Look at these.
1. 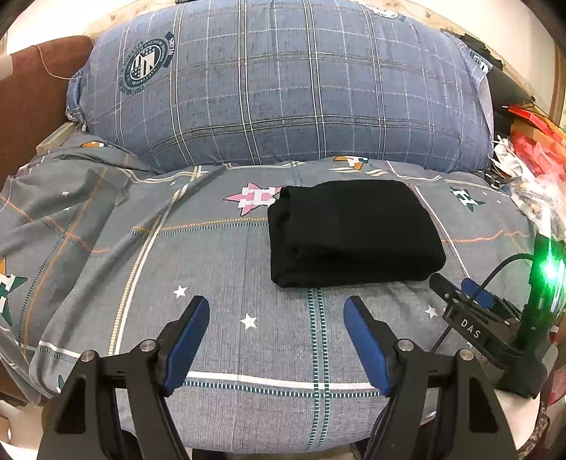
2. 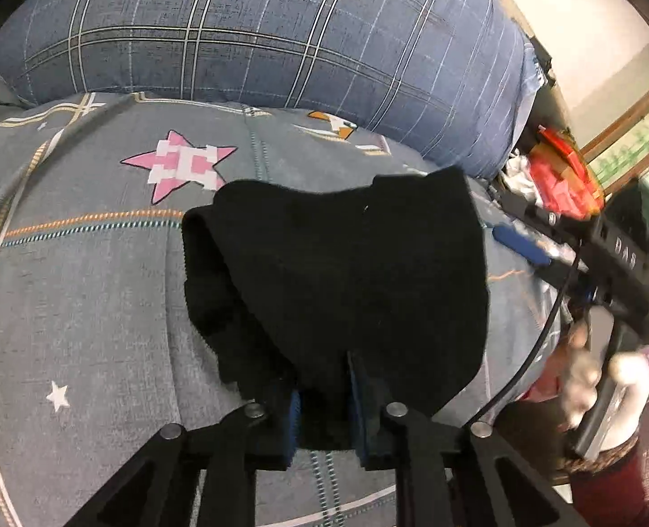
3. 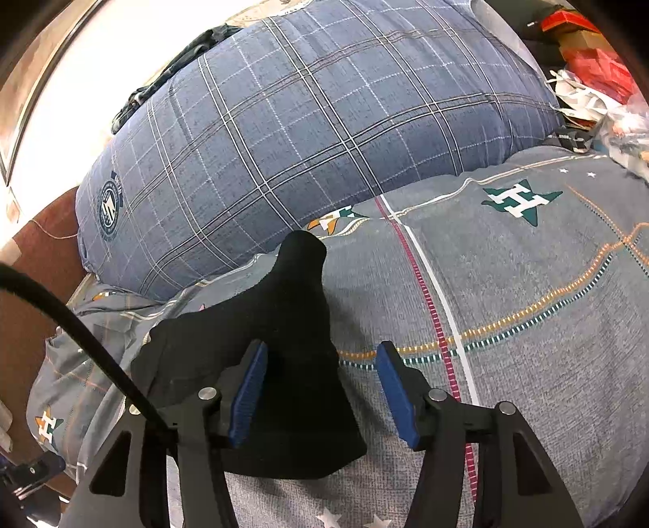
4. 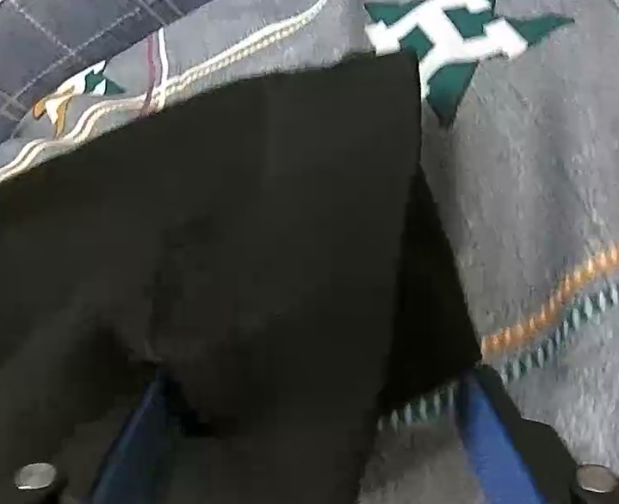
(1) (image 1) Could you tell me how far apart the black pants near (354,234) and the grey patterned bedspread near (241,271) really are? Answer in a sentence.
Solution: The grey patterned bedspread near (241,271) lies at a distance from the black pants near (354,234) of about 135mm.
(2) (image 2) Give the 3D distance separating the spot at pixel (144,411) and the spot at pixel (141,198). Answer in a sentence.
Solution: The 3D distance between the spot at pixel (144,411) and the spot at pixel (141,198) comes to 143mm.
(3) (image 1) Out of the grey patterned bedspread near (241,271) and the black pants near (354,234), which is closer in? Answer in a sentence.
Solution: Depth-wise, of the grey patterned bedspread near (241,271) and the black pants near (354,234), the nearer is the black pants.
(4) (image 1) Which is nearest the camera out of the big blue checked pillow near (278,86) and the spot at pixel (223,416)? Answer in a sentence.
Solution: Of the big blue checked pillow near (278,86) and the spot at pixel (223,416), the lower depth value goes to the spot at pixel (223,416).
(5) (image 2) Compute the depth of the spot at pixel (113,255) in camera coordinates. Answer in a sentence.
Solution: The estimated depth of the spot at pixel (113,255) from the camera is 137mm.
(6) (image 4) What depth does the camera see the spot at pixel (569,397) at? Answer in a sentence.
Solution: From the lens, the spot at pixel (569,397) is about 132mm away.
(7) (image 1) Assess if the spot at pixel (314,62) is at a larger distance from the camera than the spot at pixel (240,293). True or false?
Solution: True
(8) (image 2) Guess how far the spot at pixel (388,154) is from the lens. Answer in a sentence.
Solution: Relative to the camera, the spot at pixel (388,154) sits at a depth of 398mm.
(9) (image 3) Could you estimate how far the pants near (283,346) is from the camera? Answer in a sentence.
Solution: In camera coordinates, the pants near (283,346) has a depth of 128mm.
